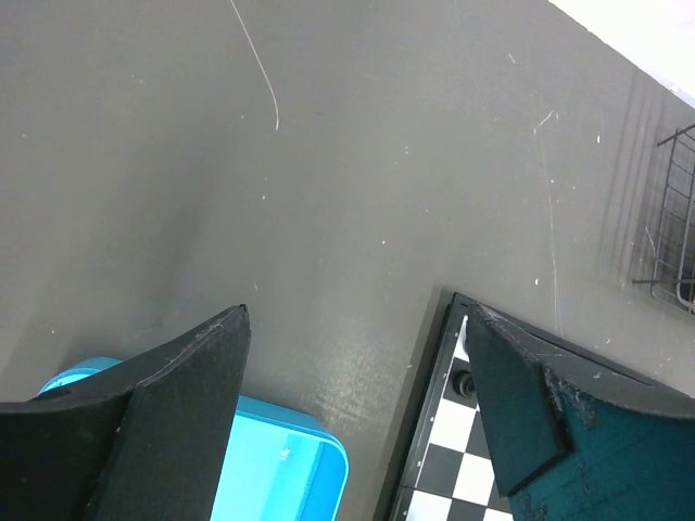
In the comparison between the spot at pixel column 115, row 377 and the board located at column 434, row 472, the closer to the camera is the spot at pixel column 115, row 377.
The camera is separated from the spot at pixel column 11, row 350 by 0.259 metres.
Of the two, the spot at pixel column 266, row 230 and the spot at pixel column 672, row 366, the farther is the spot at pixel column 672, row 366.
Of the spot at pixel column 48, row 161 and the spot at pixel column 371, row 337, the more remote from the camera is the spot at pixel column 371, row 337.
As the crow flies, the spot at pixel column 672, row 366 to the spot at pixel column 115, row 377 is 0.576 metres.
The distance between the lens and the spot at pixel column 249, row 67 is 0.329 metres.
